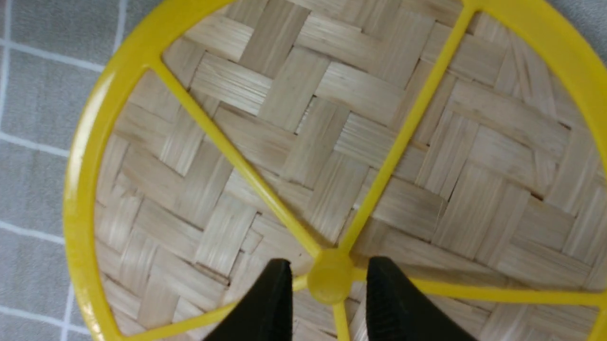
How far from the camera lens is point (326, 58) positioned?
0.151 meters

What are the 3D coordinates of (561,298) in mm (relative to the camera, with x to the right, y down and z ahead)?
(89, 43, 155)

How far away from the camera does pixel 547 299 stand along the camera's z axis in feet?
0.503

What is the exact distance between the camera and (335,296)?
0.452 feet

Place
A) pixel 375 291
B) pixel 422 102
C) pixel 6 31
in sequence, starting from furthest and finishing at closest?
pixel 6 31 > pixel 422 102 > pixel 375 291

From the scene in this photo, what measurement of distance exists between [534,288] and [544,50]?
0.083m

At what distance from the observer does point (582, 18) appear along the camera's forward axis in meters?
0.161

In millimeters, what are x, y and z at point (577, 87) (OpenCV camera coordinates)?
(91, -31, 148)

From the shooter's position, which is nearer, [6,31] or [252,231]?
[252,231]

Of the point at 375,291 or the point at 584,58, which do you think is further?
the point at 584,58

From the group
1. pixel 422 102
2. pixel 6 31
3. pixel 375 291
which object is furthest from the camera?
pixel 6 31

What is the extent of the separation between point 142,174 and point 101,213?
24 millimetres

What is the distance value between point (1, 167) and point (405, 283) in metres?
0.195

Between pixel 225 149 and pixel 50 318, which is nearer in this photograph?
pixel 225 149

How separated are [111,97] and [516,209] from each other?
15.5cm

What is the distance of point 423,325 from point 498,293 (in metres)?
0.084

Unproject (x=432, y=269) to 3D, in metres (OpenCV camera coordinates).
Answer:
(0.041, 0.032, 0.148)

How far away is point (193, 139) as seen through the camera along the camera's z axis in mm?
160

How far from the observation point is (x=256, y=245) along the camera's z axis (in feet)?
0.509

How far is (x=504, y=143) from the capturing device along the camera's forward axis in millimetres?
147

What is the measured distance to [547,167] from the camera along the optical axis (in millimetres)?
149

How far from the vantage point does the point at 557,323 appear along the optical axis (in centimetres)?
15.8

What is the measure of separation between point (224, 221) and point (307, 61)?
0.065 meters
